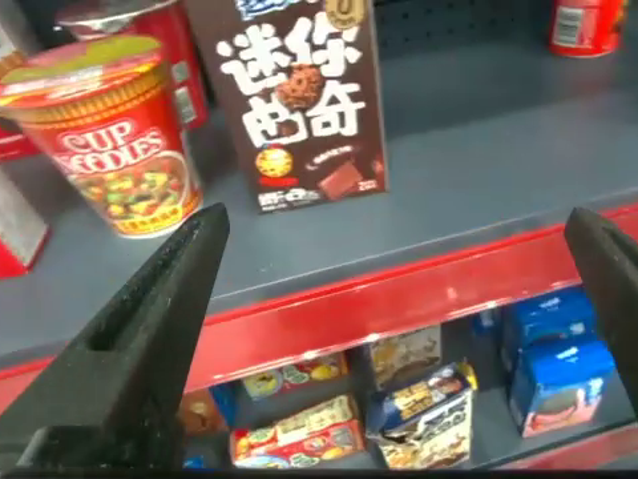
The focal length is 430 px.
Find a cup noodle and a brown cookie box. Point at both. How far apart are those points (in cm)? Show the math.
Cup noodle: at (104, 133), depth ~ 22.3 cm
Brown cookie box: at (301, 101), depth ~ 23.5 cm
Offset in the image plane ~ 10.3 cm
Depth offset = 23.5 - 22.3 = 1.2 cm
Straight-line distance = sqrt(offset in the image plane**2 + depth offset**2) = sqrt(10.3**2 + 1.2**2) = 10.4 cm
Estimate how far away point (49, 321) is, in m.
0.233
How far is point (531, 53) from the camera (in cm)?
43.1
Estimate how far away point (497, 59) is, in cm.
42.8
